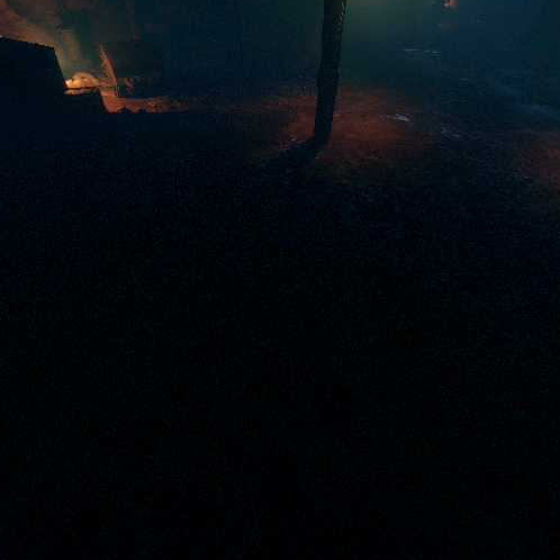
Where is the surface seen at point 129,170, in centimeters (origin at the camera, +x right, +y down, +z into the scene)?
(-314, -235, 759)

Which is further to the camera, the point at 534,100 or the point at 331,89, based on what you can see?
the point at 534,100

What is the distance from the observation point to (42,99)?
792 cm

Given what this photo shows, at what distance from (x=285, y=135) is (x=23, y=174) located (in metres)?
5.77

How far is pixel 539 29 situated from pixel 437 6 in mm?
6411

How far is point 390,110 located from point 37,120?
29.8 feet

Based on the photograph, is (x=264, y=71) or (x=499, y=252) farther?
(x=264, y=71)

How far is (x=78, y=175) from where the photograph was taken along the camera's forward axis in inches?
289

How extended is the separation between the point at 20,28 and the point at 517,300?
14608 millimetres

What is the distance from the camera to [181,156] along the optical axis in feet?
26.1

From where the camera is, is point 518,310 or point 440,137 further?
point 440,137

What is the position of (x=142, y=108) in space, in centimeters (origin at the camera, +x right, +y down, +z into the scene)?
(-378, -479, 984)

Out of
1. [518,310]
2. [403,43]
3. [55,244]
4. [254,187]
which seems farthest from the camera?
[403,43]

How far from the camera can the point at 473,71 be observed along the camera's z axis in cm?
1319

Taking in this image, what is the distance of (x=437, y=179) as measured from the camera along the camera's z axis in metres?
7.69

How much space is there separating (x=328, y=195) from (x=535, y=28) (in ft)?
44.3

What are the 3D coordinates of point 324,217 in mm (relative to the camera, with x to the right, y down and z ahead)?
(833, -1186, 6534)

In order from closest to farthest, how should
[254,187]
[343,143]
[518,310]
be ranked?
[518,310] → [254,187] → [343,143]

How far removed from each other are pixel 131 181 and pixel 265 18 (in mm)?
9158

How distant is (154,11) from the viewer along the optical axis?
41.4 feet

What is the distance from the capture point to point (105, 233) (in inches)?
244

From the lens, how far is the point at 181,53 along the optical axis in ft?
41.1

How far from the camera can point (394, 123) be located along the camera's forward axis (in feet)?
30.7
